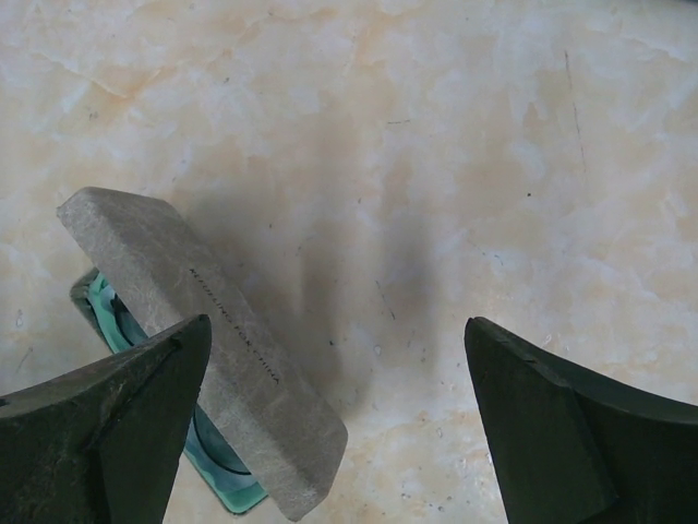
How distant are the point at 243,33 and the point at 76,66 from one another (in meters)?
0.11

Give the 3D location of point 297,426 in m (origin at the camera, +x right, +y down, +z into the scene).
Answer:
(-0.021, 0.067, 0.177)

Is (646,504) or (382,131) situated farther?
(382,131)

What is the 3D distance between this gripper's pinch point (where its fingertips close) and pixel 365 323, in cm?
9.3

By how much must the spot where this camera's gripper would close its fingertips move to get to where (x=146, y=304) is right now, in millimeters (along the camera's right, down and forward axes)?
(-75, -5, 17)

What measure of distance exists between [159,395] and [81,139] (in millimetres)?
221

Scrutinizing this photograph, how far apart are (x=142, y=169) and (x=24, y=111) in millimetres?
88

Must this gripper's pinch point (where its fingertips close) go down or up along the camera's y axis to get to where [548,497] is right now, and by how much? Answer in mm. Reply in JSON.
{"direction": "down", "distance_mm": 30}

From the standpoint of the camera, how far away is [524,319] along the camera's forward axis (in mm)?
231

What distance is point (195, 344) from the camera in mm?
135

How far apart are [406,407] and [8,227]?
0.27 m

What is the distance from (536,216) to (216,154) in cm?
18.5

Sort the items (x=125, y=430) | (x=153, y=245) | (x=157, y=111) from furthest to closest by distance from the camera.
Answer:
(x=157, y=111)
(x=153, y=245)
(x=125, y=430)

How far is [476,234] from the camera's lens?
0.23 m

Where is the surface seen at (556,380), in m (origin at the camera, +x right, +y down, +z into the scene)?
(0.044, 0.024, 0.089)

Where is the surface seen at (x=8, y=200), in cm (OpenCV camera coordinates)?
(-21.4, -4.1, 26.5)

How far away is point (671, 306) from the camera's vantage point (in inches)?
8.80

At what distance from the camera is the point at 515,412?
10.7cm

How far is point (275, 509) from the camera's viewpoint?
0.802ft

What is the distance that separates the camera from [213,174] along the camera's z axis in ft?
0.82

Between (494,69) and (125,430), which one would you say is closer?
(125,430)

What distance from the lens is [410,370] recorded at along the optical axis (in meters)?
0.24

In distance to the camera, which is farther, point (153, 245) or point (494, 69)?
point (494, 69)

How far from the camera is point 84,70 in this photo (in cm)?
26.0

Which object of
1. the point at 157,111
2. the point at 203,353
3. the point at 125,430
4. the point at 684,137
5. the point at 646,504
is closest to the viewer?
the point at 646,504

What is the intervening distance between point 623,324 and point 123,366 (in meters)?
0.24

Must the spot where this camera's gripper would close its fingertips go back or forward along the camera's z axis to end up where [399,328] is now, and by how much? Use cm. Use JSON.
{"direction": "forward", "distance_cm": 8.9}
